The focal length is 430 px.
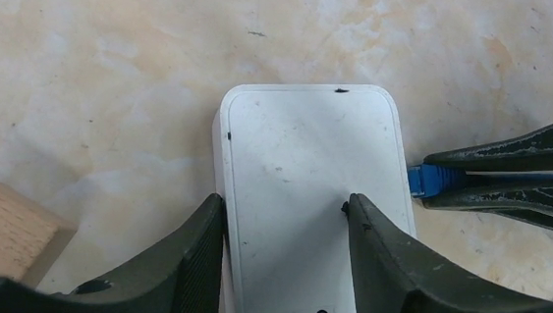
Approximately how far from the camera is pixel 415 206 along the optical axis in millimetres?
191

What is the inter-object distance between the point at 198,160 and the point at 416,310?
113mm

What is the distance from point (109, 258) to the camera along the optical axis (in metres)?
0.148

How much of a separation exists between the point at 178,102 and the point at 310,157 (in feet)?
0.187

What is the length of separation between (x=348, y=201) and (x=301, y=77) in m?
0.061

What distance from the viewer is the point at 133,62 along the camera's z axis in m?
0.162

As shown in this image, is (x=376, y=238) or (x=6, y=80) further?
(x=6, y=80)

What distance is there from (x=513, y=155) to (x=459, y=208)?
0.032 metres

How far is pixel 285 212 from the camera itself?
0.140m

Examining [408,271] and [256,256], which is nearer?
[408,271]

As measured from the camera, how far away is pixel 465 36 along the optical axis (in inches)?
8.12

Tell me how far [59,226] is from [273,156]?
66 mm

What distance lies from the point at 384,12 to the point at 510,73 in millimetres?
74

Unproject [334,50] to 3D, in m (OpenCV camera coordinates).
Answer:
(0.026, -0.047, 0.186)

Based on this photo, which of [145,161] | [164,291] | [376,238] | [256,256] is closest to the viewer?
[164,291]

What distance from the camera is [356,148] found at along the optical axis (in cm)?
14.9

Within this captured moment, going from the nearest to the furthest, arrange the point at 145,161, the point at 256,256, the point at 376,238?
the point at 376,238 → the point at 256,256 → the point at 145,161

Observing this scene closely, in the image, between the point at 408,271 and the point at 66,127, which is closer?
the point at 408,271

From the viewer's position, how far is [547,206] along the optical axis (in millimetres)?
147

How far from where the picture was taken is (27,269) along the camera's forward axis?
11.6 cm

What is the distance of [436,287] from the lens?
70mm

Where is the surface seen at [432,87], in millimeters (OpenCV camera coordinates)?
(73, -32, 195)

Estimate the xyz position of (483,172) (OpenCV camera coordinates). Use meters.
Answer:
(0.084, 0.006, 0.168)
